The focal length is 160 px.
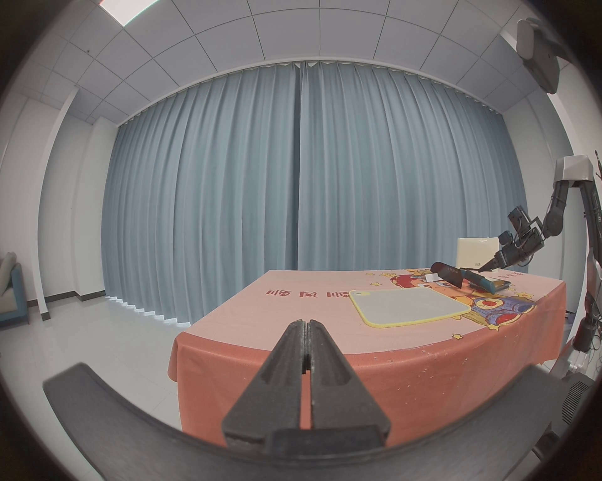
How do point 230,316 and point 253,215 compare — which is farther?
point 253,215

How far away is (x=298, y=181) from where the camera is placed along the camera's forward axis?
48.26 inches

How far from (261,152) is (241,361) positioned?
4.696 feet

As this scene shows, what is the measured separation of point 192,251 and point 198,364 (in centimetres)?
145.6

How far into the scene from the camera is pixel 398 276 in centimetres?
58.5

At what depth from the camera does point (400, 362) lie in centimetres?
15.5

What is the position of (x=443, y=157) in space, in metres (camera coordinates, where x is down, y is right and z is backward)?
(-0.764, 1.332, -1.129)

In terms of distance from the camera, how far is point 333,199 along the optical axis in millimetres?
1239

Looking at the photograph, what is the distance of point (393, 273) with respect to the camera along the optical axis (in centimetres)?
63.4

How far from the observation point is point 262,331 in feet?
0.802

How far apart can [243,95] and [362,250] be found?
1.924 m

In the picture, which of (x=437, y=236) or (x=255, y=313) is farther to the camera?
(x=437, y=236)

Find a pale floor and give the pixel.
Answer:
[95,338]

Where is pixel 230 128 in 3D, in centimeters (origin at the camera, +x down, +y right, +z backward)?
(-103.2, -65.7, -126.6)

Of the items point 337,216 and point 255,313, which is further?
point 337,216

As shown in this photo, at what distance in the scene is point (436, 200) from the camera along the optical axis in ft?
3.761

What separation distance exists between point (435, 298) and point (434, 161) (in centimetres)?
146.8

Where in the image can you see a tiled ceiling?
(313, 24)

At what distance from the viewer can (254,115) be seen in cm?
127.4
